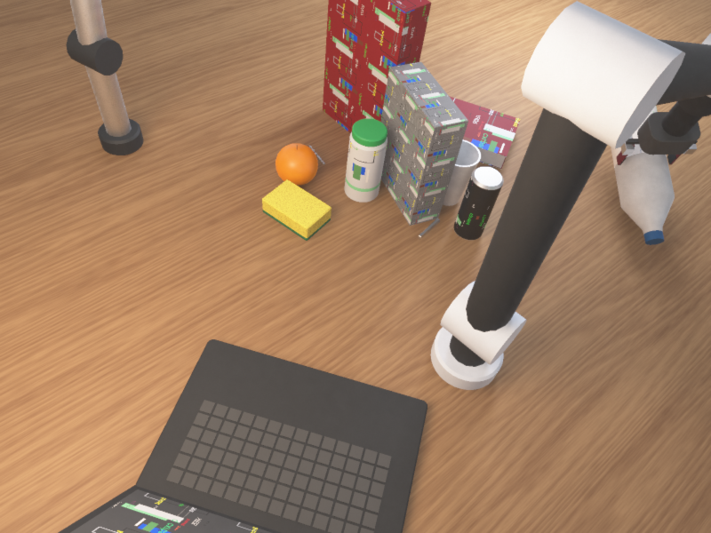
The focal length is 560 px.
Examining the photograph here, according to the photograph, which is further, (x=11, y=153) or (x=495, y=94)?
(x=495, y=94)

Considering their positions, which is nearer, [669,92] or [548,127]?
[548,127]

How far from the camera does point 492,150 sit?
1.10 meters

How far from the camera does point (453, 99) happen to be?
3.904 feet

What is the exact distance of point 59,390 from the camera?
2.493 feet

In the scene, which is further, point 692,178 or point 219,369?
point 692,178

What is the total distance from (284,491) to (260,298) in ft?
0.99

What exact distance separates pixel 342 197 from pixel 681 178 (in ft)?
2.33

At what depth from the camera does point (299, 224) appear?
0.94 metres

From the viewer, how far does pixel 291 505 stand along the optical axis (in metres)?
0.69

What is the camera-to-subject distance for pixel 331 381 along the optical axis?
31.17 inches

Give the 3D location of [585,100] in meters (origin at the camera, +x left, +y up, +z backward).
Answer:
(-0.167, 0.121, -0.406)

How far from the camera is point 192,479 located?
2.275ft

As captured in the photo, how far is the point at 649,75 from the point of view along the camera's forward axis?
1.245 ft

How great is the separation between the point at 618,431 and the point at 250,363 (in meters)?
0.54

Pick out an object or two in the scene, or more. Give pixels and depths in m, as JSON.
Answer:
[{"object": "sponge", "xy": [296, 210], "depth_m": 0.955}, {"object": "can", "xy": [478, 202], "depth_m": 0.917}, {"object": "box", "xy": [368, 53], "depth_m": 0.980}, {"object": "laptop", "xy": [272, 454], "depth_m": 0.722}]

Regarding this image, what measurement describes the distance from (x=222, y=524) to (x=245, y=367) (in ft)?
0.71

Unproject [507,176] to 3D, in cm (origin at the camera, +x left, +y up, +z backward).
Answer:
(-30.3, 17.9, -110.8)
